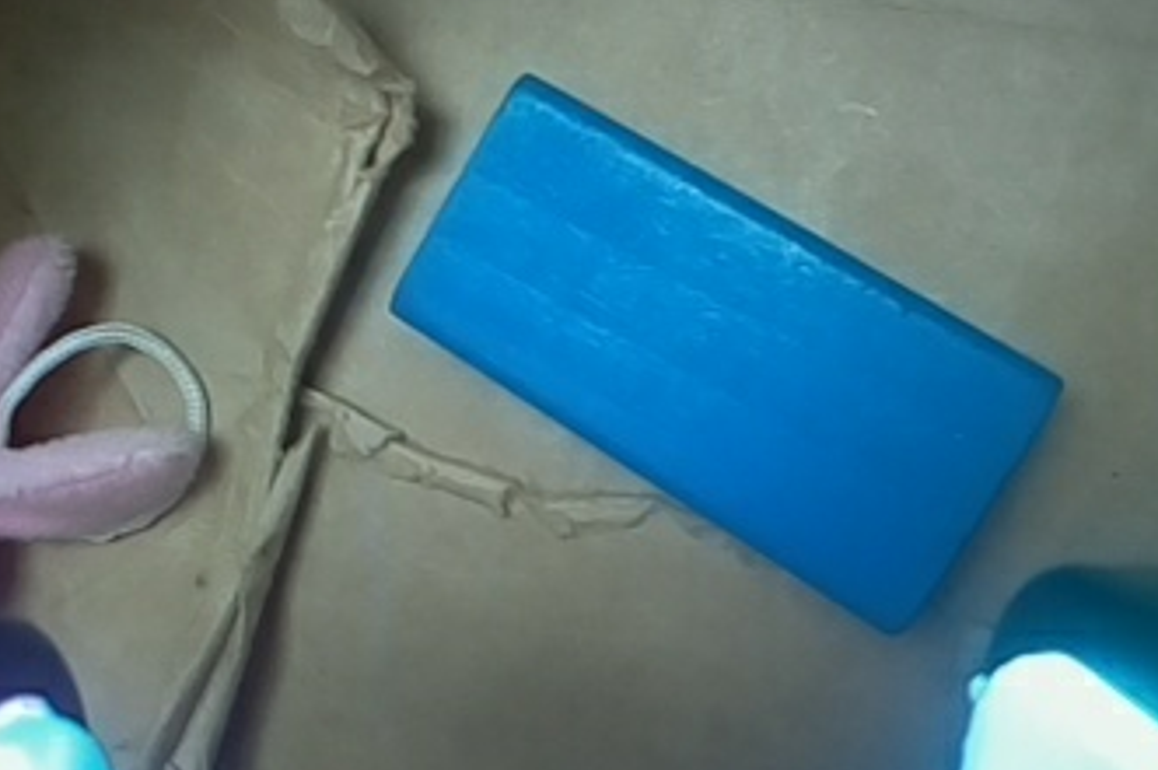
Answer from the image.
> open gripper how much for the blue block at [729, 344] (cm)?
3.0
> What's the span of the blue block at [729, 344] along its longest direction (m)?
0.063
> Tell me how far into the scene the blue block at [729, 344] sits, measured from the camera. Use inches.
4.6
